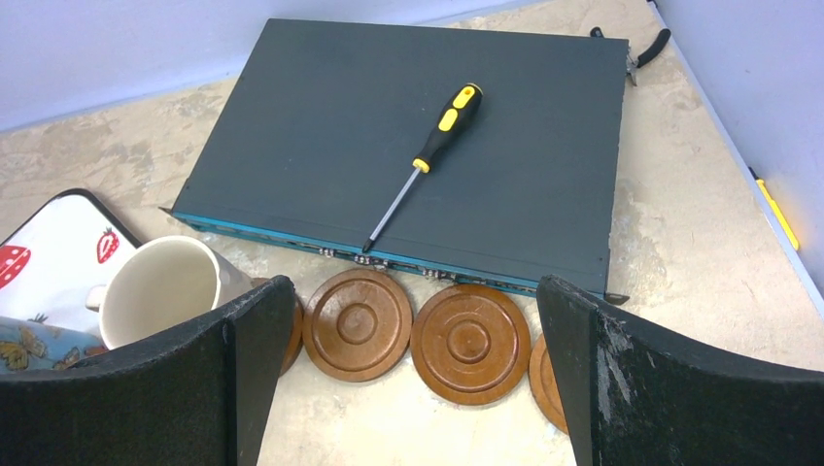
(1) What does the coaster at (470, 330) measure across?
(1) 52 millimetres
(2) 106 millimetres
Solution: 2
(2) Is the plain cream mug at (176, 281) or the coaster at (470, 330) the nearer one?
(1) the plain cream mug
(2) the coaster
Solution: 1
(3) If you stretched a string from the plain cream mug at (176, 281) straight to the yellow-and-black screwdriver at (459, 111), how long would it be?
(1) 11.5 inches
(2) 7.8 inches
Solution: 1
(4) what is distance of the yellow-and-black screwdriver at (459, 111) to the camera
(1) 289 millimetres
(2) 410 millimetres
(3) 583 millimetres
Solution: 2
